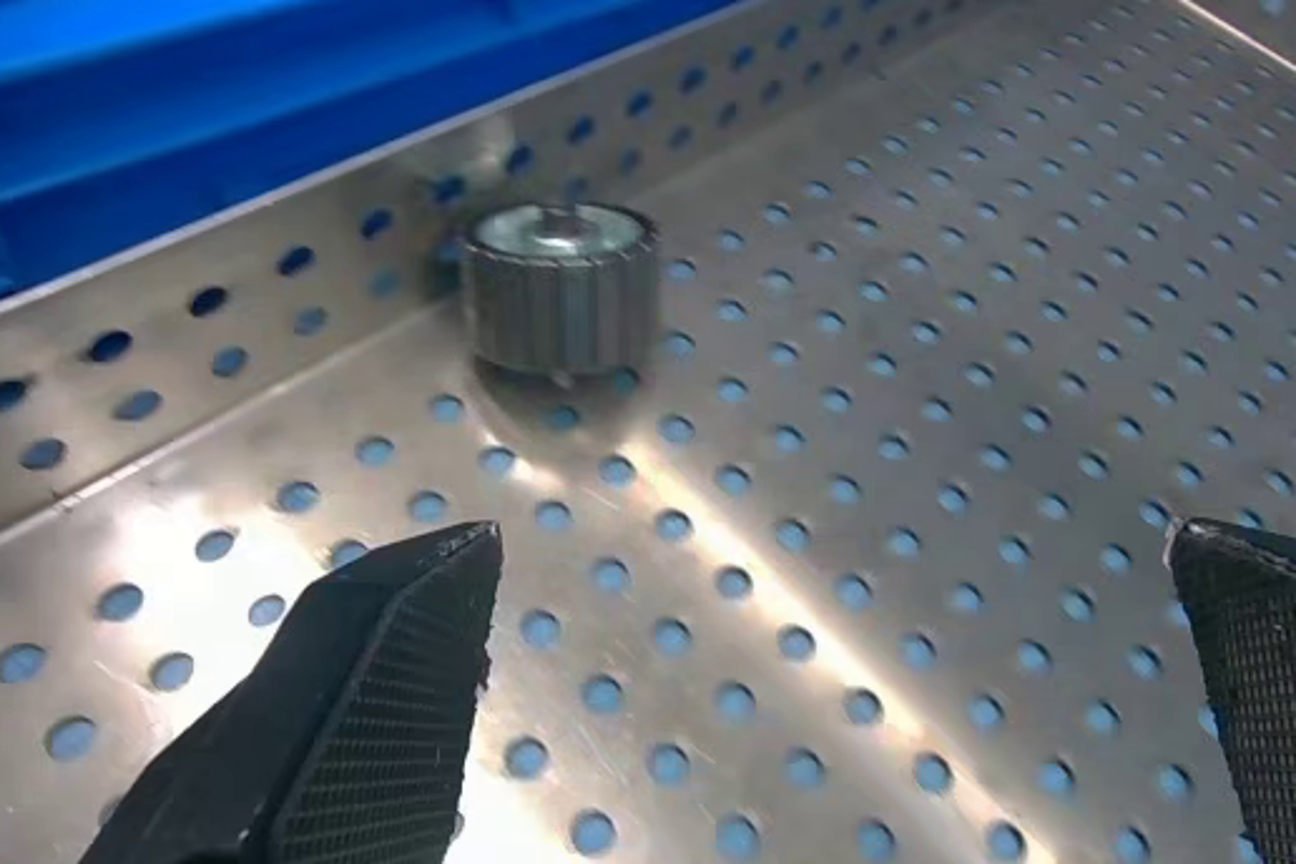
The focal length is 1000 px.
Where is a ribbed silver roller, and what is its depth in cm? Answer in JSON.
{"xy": [561, 280], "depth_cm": 18.0}
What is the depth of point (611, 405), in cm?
20.7
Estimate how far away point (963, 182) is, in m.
0.270
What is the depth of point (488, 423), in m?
0.199
